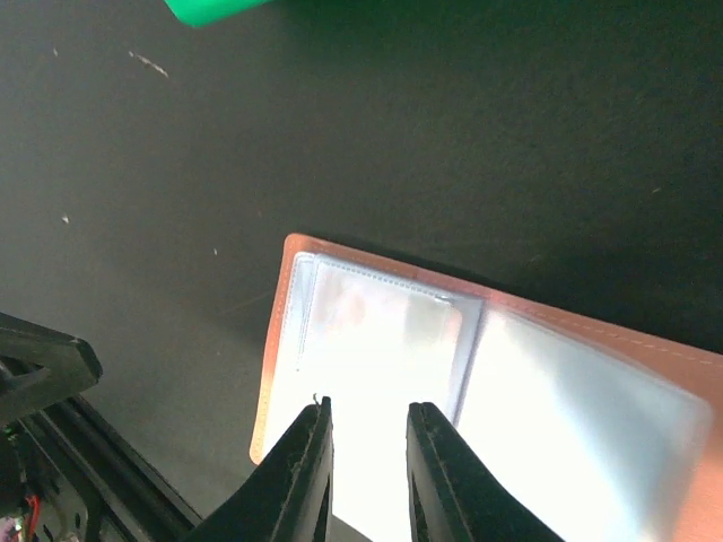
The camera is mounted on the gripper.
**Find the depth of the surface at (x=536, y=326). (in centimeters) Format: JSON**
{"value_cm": 12.8}

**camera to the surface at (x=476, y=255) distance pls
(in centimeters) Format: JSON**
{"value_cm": 14.4}

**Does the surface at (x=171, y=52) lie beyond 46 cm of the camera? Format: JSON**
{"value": false}

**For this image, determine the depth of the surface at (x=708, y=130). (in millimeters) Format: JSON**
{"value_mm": 109}

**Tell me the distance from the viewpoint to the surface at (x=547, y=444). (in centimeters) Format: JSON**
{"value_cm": 12.5}

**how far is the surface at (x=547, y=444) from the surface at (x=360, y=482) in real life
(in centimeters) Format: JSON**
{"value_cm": 6.9}

